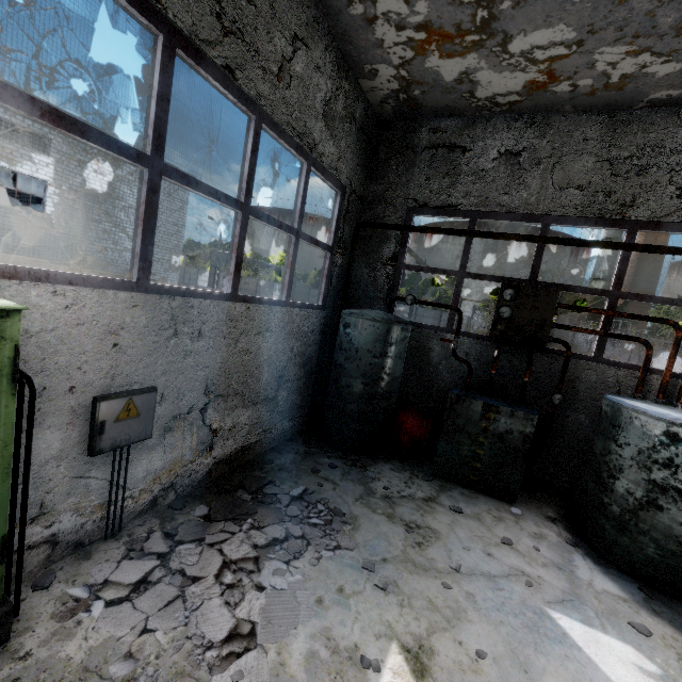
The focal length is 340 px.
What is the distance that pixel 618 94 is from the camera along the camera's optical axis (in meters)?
5.47

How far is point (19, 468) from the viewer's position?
2771 mm

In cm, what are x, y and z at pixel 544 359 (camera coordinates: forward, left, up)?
(639, -380, -35)

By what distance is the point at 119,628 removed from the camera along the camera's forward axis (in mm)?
2730

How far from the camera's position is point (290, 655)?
277cm

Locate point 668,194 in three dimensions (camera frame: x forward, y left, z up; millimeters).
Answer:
(5582, -5364, 2399)

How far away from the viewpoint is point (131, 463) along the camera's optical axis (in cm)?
370

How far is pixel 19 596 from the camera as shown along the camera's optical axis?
8.75 feet

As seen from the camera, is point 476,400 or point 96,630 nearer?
point 96,630

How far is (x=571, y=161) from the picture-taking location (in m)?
6.10

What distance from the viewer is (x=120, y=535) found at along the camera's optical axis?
366 centimetres

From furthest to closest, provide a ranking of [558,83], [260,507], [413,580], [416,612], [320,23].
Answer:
1. [558,83]
2. [320,23]
3. [260,507]
4. [413,580]
5. [416,612]

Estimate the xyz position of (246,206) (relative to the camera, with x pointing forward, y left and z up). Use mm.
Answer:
(4488, 1241, 1774)

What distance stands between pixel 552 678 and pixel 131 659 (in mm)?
3478

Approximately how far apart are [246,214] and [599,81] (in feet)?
19.0

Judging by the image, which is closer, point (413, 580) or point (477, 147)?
point (413, 580)

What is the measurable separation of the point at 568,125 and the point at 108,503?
8901mm

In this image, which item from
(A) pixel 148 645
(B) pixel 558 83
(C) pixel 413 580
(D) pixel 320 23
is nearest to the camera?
(A) pixel 148 645

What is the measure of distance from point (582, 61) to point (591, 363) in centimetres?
472

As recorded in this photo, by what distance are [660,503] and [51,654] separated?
6.41 meters

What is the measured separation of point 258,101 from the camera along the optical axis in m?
4.23

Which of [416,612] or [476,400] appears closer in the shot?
[416,612]

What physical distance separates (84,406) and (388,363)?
4597 millimetres
